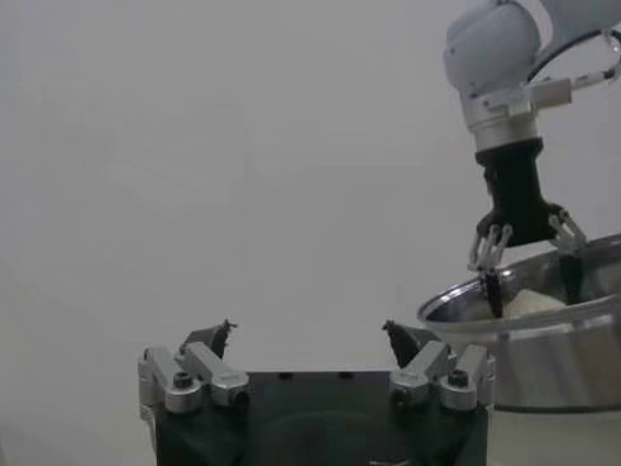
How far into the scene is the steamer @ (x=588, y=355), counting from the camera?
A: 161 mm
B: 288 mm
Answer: B
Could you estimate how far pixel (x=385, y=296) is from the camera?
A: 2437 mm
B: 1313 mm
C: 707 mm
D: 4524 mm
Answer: C
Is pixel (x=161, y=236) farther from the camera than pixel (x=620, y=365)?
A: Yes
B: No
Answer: A
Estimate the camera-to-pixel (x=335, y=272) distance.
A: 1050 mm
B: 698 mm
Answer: B
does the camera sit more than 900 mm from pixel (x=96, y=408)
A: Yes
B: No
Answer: B
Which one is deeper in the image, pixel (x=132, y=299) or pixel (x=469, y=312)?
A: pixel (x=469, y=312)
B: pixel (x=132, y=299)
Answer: B
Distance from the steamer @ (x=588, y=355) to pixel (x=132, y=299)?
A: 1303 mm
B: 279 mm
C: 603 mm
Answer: C
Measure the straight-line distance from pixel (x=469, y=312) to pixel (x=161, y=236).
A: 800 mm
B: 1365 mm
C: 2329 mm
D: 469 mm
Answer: D
